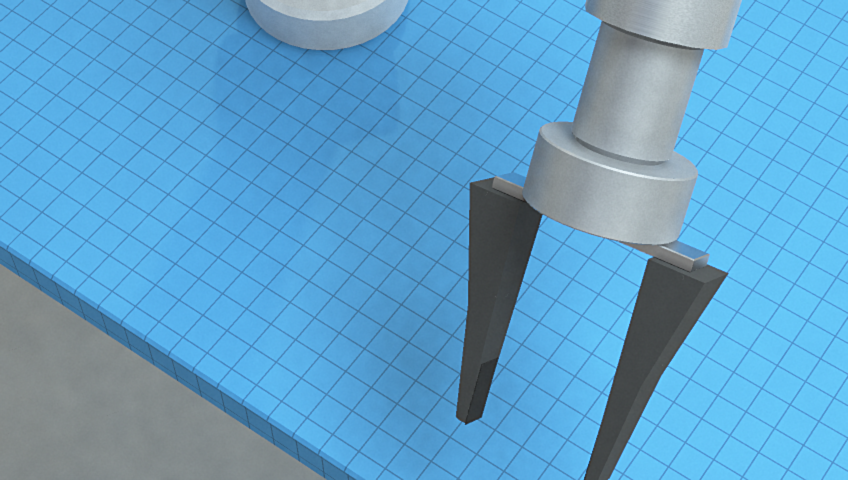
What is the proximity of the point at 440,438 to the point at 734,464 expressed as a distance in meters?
0.152

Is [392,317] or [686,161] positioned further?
[392,317]

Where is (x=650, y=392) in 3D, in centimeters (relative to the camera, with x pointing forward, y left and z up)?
(71.3, -9.8, -6.6)

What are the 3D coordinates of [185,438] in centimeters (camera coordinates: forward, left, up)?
(189.6, 27.3, -22.7)

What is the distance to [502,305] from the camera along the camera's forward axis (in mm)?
737

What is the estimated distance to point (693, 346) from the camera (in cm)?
89.3

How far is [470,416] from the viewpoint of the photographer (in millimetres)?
752

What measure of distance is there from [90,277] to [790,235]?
393 millimetres

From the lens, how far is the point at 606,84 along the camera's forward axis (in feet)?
2.208

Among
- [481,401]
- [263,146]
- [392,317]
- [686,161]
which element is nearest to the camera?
[686,161]

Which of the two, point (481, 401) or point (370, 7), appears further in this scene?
point (370, 7)

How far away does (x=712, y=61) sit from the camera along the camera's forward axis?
1002 mm

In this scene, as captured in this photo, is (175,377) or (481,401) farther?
(175,377)

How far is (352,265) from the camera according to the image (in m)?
0.923

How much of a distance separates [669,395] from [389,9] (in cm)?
29.5

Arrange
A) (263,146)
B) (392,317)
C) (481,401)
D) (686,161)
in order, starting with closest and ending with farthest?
(686,161), (481,401), (392,317), (263,146)

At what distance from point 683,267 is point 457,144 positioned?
309 millimetres

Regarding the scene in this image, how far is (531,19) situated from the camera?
102.2 cm

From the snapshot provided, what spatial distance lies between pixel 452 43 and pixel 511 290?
30.8 cm

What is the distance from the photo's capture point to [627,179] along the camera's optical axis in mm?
666

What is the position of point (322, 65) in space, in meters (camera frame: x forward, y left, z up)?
(1.003, 0.061, 0.106)

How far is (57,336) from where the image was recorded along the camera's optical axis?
1972 mm

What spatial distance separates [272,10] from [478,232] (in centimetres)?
31.5
